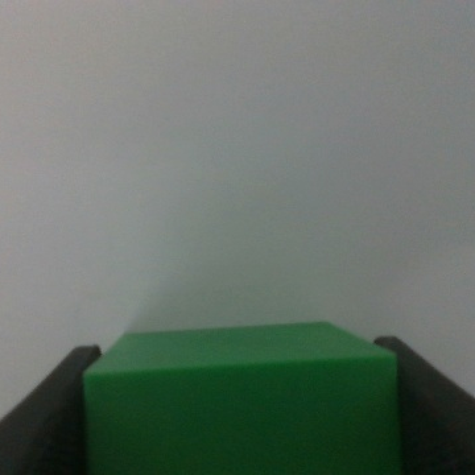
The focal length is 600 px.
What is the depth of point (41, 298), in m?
0.15
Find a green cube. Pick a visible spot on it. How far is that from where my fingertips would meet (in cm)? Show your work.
Where the fingertips would meet: at (248, 384), depth ~ 11.9 cm
Green cube: at (247, 400), depth ~ 10.0 cm
Forward = object depth - fingertip depth = 10.0 - 11.9 = -1.9 cm
Right of the fingertips ~ -0.1 cm
Down from the fingertips ~ -0.2 cm
Distance = sqrt(forward**2 + right**2 + down**2) = sqrt((-1.9)**2 + (-0.1)**2 + (-0.2)**2) = 1.9 cm
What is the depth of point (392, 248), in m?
0.15
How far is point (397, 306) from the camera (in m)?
0.15
